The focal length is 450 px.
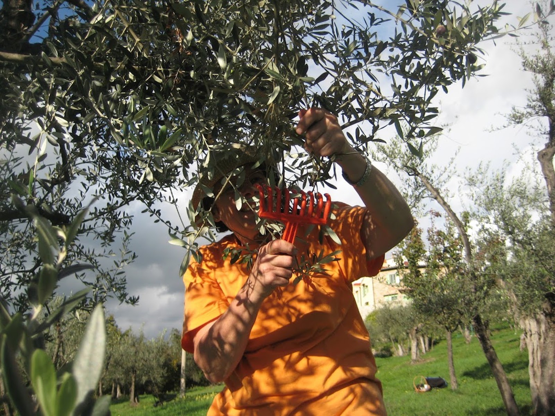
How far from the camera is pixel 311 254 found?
2.18 metres

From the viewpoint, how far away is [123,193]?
2906mm

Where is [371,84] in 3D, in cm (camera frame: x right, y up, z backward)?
(38, 50, -182)

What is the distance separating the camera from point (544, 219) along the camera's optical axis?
424 inches

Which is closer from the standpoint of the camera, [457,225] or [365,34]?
[365,34]

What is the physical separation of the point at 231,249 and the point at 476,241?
37.5ft

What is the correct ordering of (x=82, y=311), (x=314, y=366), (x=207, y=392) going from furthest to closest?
(x=207, y=392) > (x=82, y=311) > (x=314, y=366)

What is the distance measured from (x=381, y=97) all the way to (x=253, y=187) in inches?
24.8

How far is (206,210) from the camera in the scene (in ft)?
8.30

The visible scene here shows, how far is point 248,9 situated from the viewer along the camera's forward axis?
1717 millimetres

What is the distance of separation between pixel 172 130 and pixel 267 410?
4.18 ft

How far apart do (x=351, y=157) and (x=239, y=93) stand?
1.67 feet

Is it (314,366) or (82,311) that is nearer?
(314,366)

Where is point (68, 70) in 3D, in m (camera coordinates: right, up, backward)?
(-0.80, 0.53, -1.71)

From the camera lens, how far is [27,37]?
2.27 m

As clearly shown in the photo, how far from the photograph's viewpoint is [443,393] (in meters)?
17.0

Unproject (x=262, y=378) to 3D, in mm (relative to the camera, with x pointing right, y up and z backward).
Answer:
(-65, -760, -2012)

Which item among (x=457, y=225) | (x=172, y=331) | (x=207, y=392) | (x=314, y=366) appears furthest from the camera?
(x=172, y=331)

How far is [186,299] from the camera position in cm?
229

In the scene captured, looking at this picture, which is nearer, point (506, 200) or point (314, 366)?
point (314, 366)

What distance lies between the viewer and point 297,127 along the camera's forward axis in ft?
5.33

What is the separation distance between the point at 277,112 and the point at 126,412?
2294 centimetres

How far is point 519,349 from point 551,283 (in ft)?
54.7
